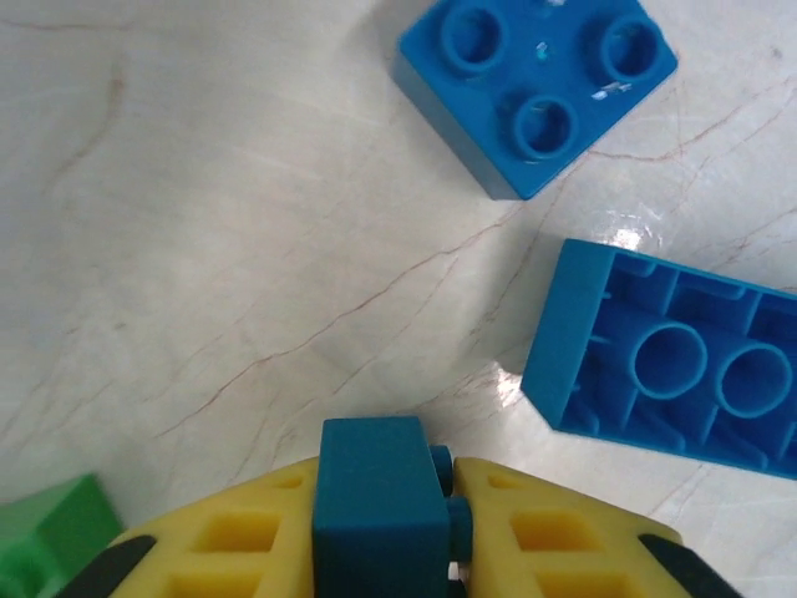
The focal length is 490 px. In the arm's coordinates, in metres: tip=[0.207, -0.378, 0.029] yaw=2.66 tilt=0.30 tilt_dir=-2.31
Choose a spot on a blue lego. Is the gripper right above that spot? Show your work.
Blue lego: pixel (663, 355)
Where the gripper would land: (395, 485)
Offset right in the picture ≈ 0.047 m
Offset up in the picture ≈ 0.025 m
Picture right, in the arm's axes = (cos(yaw), sin(yaw)) = (cos(2.66), sin(2.66)) = (-0.886, 0.463)
Picture up, in the arm's axes = (-sin(yaw), cos(yaw)) = (-0.463, -0.886)
Move = offset right · picture right + offset up · picture up = 0.047 · (-0.886, 0.463) + 0.025 · (-0.463, -0.886) = (-0.053, 0.000) m
New position = tip + move = (0.207, -0.378) + (-0.053, 0.000) = (0.154, -0.378) m
Length of the move = √((-0.053)² + 0.000²) = 0.053 m
Lined up (within 0.02 m)? 0.053 ≥ 0.02, so no
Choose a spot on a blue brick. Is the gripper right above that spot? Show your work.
Blue brick: pixel (380, 511)
Where the gripper would land: (395, 485)
Offset right in the picture ≈ -0.003 m
Offset up in the picture ≈ 0.008 m (measured in the arm's xy plane; from this camera angle, the point appears below the landing spot)
Picture right, in the arm's axes = (cos(yaw), sin(yaw)) = (cos(2.66), sin(2.66)) = (-0.886, 0.463)
Picture up, in the arm's axes = (-sin(yaw), cos(yaw)) = (-0.463, -0.886)
Move = offset right · picture right + offset up · picture up = -0.003 · (-0.886, 0.463) + 0.008 · (-0.463, -0.886) = (-0.001, -0.008) m
New position = tip + move = (0.207, -0.378) + (-0.001, -0.008) = (0.206, -0.386) m
Length of the move = √((-0.001)² + (-0.008)²) = 0.008 m
Lined up (within 0.02 m)? 0.008 < 0.02, so yes
